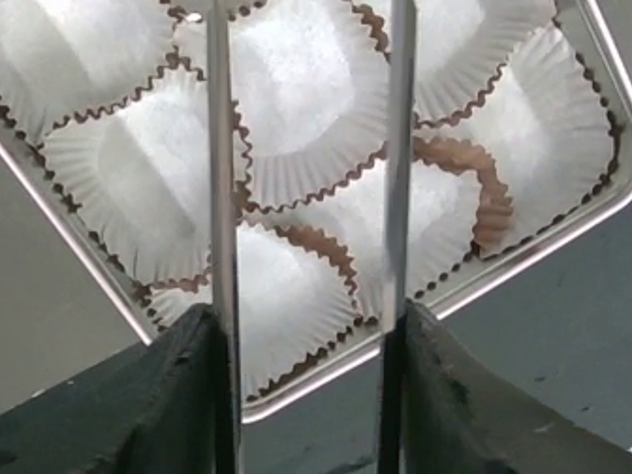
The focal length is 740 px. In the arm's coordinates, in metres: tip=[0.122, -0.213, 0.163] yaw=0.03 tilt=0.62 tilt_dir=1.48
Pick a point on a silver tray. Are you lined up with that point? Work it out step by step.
Silver tray: at (580, 17)
Where the gripper would land if it went straight down: (282, 193)
Offset right in the picture ≈ 0.098 m
Offset up in the picture ≈ 0.060 m
Picture right, in the arm's axes = (cos(yaw), sin(yaw)) = (cos(0.03), sin(0.03)) = (1.000, 0.030)
Picture up, in the arm's axes = (-sin(yaw), cos(yaw)) = (-0.030, 1.000)
Move = offset right * picture right + offset up * picture up = 0.098 * (1.000, 0.030) + 0.060 * (-0.030, 1.000) = (0.096, 0.063) m
Goal = tip + move = (0.122, -0.213) + (0.096, 0.063) = (0.218, -0.150) m
Length of the move = sqrt(0.096^2 + 0.063^2) = 0.115 m
Lined up (within 0.02 m)? 0.115 >= 0.02, so no
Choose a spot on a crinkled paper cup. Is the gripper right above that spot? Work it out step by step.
Crinkled paper cup: at (307, 64)
Where the gripper would land if it went straight down: (282, 193)
Offset right in the picture ≈ 0.009 m
Offset up in the picture ≈ 0.046 m
Picture right, in the arm's axes = (cos(yaw), sin(yaw)) = (cos(0.03), sin(0.03)) = (1.000, 0.030)
Picture up, in the arm's axes = (-sin(yaw), cos(yaw)) = (-0.030, 1.000)
Move = offset right * picture right + offset up * picture up = 0.009 * (1.000, 0.030) + 0.046 * (-0.030, 1.000) = (0.008, 0.046) m
Goal = tip + move = (0.122, -0.213) + (0.008, 0.046) = (0.130, -0.167) m
Length of the move = sqrt(0.008^2 + 0.046^2) = 0.047 m
Lined up (within 0.02 m)? 0.047 >= 0.02, so no
